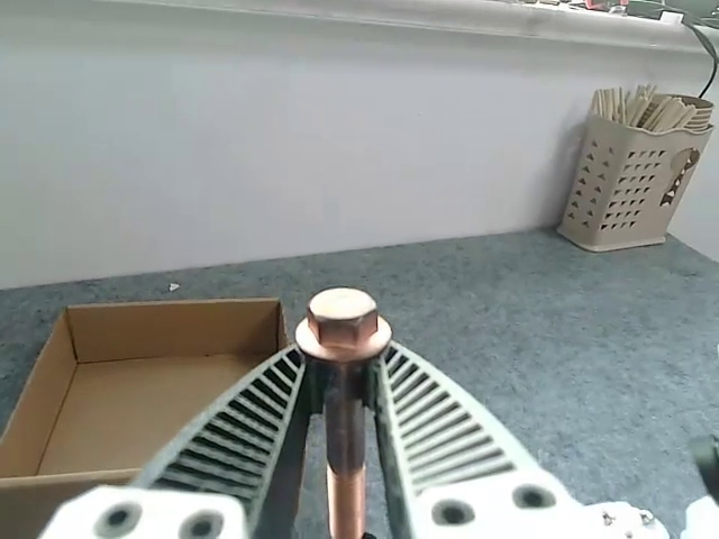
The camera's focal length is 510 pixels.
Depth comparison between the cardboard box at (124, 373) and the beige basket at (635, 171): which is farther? The beige basket, I'd say.
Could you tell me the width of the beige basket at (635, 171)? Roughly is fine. I'd put it at 14 centimeters.
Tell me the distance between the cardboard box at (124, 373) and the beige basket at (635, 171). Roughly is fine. 58 centimeters
